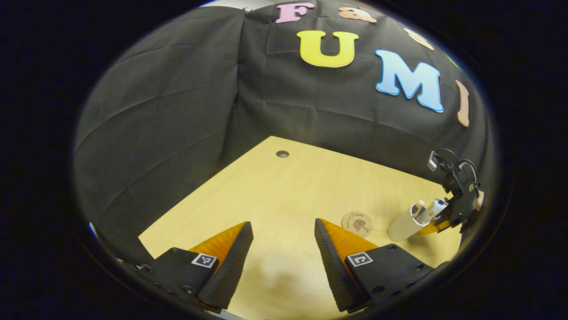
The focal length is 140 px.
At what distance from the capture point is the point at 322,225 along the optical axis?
0.409ft

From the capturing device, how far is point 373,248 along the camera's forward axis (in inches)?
2.88

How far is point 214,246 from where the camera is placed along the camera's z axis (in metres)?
0.085

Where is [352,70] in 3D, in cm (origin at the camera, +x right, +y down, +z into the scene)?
(26.2, -40.6, 39.6)

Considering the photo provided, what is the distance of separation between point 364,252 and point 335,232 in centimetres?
4.3

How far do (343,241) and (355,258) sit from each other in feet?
0.095

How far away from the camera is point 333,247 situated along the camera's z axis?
8.8 cm

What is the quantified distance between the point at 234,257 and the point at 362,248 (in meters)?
0.098

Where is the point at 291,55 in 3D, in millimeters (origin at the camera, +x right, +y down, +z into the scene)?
(27, -533, 458)

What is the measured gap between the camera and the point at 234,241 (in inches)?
3.89

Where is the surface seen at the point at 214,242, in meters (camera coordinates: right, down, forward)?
(-0.060, 0.077, 0.092)

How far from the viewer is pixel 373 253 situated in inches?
2.44

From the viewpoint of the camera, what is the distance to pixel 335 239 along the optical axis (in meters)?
0.098

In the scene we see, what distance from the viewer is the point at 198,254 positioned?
0.065 meters

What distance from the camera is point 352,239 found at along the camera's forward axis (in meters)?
0.092
